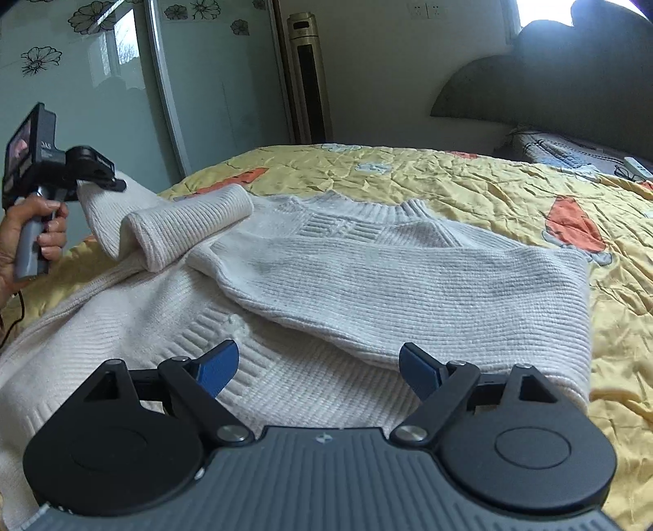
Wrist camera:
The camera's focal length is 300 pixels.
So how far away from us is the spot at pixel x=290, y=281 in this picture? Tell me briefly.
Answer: Estimated at 0.265 m.
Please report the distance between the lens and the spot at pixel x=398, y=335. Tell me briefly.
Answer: Depth: 0.193 m.
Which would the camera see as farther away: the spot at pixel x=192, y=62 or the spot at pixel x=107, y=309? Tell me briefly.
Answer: That would be the spot at pixel x=192, y=62.
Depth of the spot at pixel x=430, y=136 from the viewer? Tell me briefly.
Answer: Looks like 1.259 m.
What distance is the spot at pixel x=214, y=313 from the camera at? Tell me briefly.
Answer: Approximately 0.237 m.
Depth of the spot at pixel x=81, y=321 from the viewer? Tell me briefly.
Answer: It's roughly 0.205 m from the lens.
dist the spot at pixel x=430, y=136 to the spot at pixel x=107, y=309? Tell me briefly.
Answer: 1.418 m
